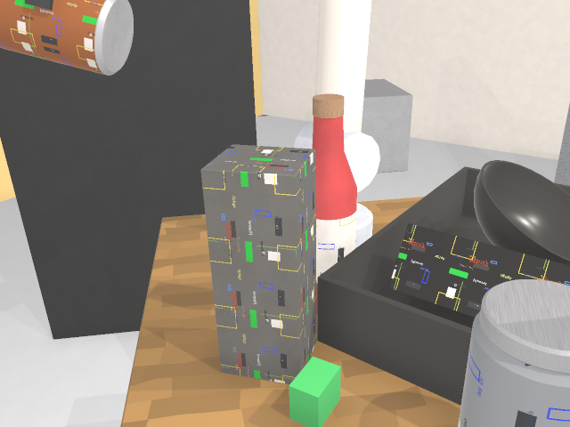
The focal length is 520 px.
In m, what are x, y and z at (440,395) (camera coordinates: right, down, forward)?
(0.135, 0.159, 0.454)

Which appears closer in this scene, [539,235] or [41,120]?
[539,235]

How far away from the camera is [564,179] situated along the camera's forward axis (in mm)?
1905

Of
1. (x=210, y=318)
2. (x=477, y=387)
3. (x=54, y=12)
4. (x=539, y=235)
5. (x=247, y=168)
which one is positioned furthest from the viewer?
(x=539, y=235)

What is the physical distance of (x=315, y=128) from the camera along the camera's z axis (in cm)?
50.4

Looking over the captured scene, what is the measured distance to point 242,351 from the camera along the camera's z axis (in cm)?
47.2

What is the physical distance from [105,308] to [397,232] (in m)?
1.555

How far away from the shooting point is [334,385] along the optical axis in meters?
0.435

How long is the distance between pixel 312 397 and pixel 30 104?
1496 millimetres

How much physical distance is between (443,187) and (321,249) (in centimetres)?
24.9

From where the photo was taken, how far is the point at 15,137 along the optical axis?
1620 millimetres

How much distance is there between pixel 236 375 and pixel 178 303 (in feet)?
0.469

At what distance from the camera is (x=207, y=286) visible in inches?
24.76

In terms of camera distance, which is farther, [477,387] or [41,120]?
[41,120]

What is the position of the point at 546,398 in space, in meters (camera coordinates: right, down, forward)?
(0.145, 0.103, 0.288)

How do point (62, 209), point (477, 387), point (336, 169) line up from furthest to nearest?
point (62, 209)
point (336, 169)
point (477, 387)

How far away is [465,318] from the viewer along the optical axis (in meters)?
0.550

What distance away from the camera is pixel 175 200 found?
177.3 centimetres

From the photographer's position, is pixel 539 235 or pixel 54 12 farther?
pixel 539 235

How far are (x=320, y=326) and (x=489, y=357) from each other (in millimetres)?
231

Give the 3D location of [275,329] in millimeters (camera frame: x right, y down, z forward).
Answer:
(-8, 100, 451)

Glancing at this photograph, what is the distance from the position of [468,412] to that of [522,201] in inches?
15.12

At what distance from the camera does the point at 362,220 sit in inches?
27.69
